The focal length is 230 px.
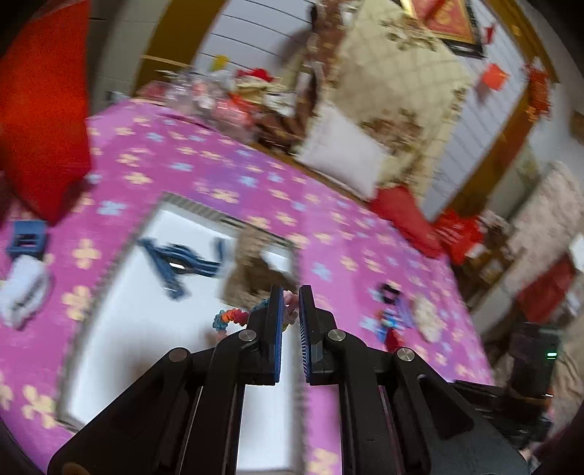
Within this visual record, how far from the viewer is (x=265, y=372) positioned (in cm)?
6.4

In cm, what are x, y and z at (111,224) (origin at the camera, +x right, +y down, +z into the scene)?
(-24.7, -1.9, 24.0)

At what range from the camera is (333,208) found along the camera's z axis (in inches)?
25.26

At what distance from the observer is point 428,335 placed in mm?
405

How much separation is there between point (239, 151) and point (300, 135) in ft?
1.18

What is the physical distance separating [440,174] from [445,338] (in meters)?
1.13

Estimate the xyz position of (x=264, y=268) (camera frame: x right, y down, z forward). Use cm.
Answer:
(-3.3, 4.1, 30.4)

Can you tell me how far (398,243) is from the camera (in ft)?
2.39

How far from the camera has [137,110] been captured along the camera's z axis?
442 mm

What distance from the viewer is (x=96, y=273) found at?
188 millimetres

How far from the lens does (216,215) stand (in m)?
0.32

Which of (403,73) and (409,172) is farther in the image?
(409,172)

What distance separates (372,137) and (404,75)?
1.287ft

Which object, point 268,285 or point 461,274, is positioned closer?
point 268,285

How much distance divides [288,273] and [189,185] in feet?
0.81

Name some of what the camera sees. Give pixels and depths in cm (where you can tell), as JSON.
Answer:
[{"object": "striped box", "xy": [120, 322], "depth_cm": 17.3}, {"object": "colourful bead bracelet", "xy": [229, 317]}, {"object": "leopard bow", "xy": [252, 270], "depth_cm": 28.9}, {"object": "blue striped bow", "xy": [179, 264], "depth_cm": 25.4}]

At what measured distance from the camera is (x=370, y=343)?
13.05 inches

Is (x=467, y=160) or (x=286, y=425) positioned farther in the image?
(x=467, y=160)
